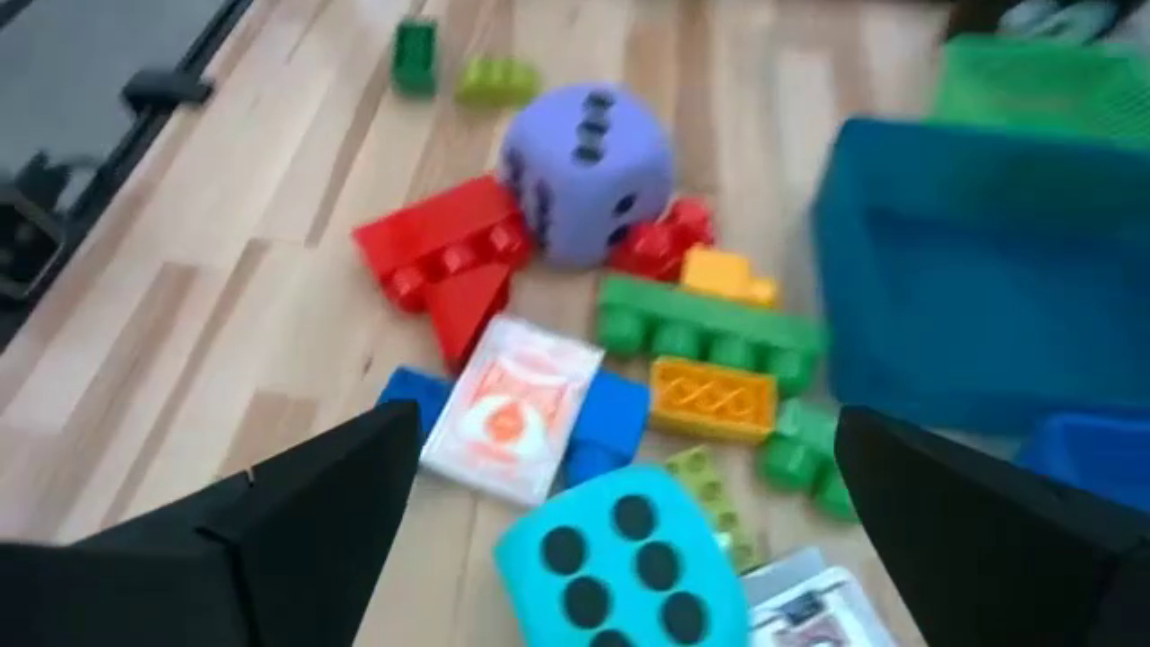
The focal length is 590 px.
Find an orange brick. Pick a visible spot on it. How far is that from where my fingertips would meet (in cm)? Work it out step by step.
Where the fingertips would meet: pixel (632, 427), depth ≈ 10.9 cm
Orange brick: pixel (717, 394), depth ≈ 31.2 cm
Ahead = object depth − fingertip depth = 31.2 − 10.9 = 20.3 cm
Right of the fingertips ≈ 6.5 cm
Down from the fingertips ≈ 1.7 cm
Distance = √(ahead² + right² + down²) = √(20.3² + 6.5² + 1.7²) = 21.4 cm
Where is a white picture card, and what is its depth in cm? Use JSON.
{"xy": [513, 405], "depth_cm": 30.5}
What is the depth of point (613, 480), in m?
0.23
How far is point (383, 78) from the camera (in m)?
0.46
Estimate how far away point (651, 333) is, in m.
0.34
